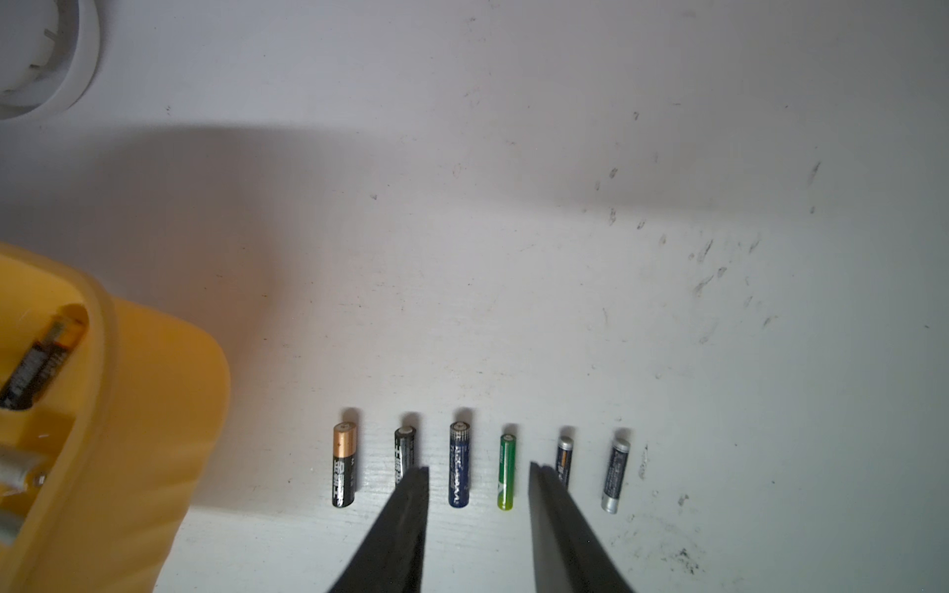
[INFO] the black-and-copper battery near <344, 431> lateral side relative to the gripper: Left.
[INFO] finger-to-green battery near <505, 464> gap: 13 centimeters.
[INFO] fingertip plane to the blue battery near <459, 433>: 9 centimeters.
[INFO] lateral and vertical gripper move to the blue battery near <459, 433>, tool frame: To line the gripper up with the blue battery near <459, 433> in its own frame, it should move 1 centimeter left and 8 centimeters down.
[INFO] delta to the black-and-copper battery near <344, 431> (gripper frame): Shift 8 centimeters left, 8 centimeters down and 9 centimeters forward.
